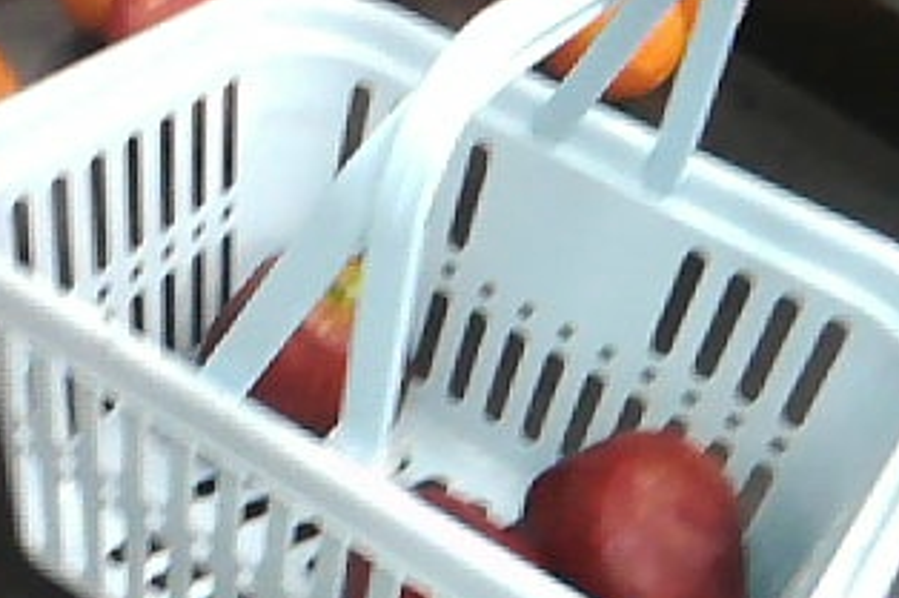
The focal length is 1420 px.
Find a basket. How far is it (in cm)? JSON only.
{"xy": [582, 278], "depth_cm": 47.0}
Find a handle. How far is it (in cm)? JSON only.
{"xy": [370, 213], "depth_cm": 28.4}
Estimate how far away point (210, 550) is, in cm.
38.6
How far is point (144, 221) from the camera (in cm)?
46.1
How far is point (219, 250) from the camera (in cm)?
49.8
